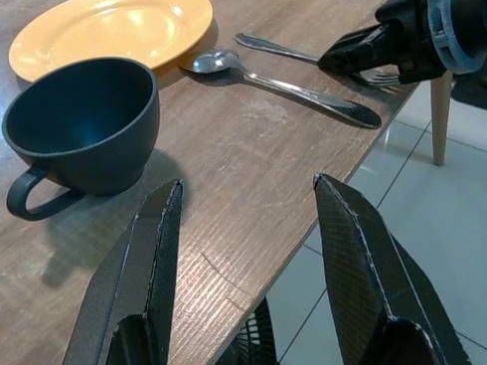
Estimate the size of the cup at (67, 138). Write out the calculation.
Real size ≈ 8.2 cm
Endpoints: (8, 143), (156, 133)
Apparent size = √((156 - 8)² + (143 - 133)²) = 148 px
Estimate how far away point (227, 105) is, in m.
0.323
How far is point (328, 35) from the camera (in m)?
0.378
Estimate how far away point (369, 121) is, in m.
0.284
